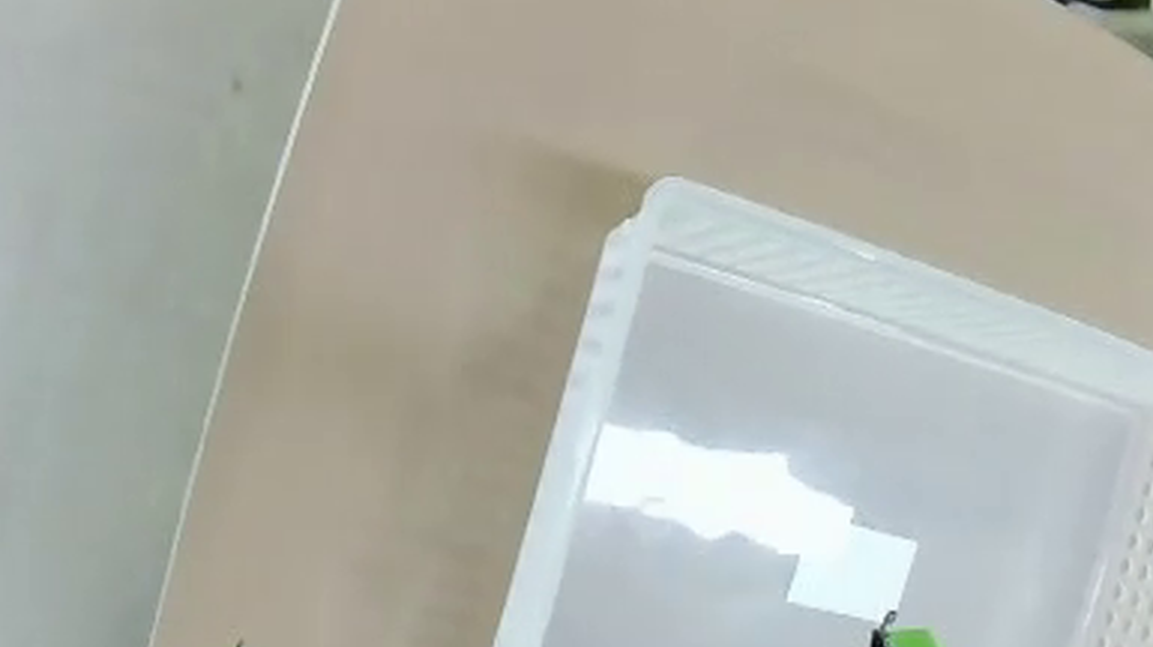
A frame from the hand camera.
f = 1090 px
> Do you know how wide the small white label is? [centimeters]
3.4 cm
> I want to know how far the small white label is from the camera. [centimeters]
41.0 cm
